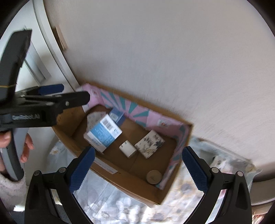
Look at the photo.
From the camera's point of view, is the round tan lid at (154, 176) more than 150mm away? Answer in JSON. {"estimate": true}
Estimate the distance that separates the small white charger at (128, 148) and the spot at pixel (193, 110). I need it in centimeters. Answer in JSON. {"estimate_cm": 17.6}
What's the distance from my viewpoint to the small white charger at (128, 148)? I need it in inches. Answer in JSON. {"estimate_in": 10.1}
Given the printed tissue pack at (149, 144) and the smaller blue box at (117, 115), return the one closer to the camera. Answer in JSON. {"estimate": "printed tissue pack"}
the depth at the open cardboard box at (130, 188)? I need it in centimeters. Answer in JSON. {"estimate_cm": 15.7}
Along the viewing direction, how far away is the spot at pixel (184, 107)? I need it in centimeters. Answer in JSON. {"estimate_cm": 20.2}
